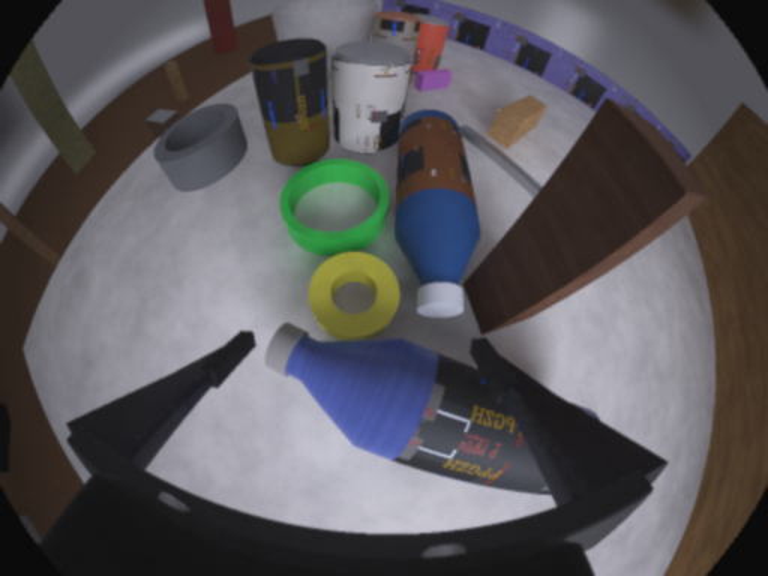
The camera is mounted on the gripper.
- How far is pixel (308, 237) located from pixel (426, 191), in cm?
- approx. 9.1 cm
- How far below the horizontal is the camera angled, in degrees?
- approx. 67 degrees
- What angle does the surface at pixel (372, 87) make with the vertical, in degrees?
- approx. 0 degrees
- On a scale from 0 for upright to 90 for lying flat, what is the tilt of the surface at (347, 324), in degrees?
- approx. 90 degrees
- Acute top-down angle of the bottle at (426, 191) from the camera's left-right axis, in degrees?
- approx. 87 degrees
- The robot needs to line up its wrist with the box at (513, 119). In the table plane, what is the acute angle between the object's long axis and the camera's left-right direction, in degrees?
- approx. 47 degrees
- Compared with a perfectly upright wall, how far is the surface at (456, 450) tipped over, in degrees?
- approx. 64 degrees
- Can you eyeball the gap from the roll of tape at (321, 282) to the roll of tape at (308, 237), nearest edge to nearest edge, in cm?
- approx. 0.9 cm
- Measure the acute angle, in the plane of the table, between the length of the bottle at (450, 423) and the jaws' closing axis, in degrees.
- approx. 22 degrees
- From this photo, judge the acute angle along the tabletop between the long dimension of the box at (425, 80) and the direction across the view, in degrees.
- approx. 36 degrees
